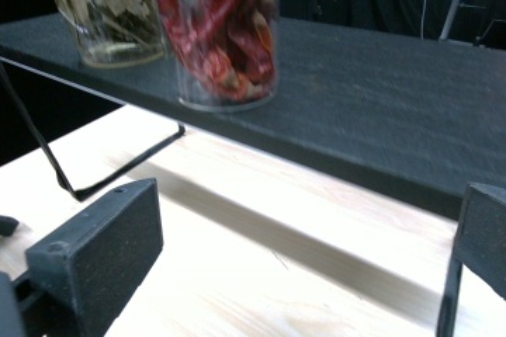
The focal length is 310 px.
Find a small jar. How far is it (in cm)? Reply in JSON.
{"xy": [221, 31], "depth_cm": 14.6}
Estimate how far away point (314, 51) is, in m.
0.24
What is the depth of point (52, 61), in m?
0.23
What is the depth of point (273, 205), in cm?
40.8
